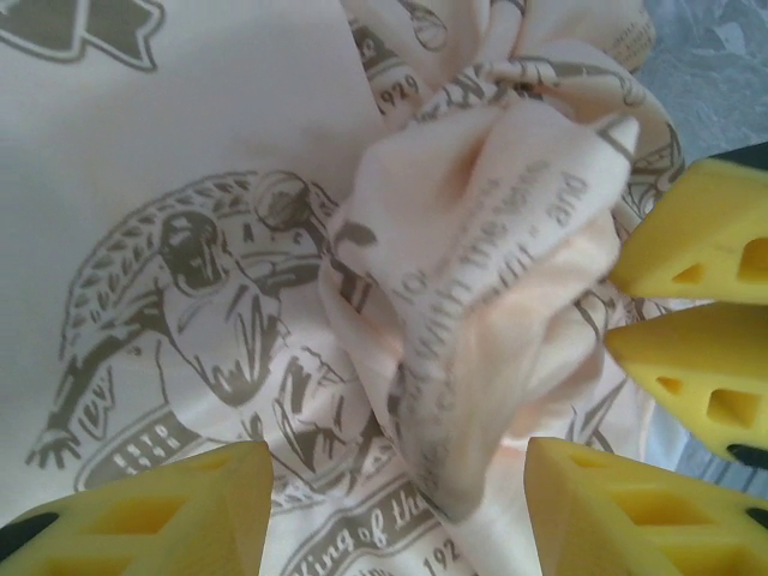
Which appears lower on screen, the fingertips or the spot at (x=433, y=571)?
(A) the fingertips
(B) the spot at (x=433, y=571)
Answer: B
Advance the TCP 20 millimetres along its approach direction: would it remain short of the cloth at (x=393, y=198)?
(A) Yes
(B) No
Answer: A
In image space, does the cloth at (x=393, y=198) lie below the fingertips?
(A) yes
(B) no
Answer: B
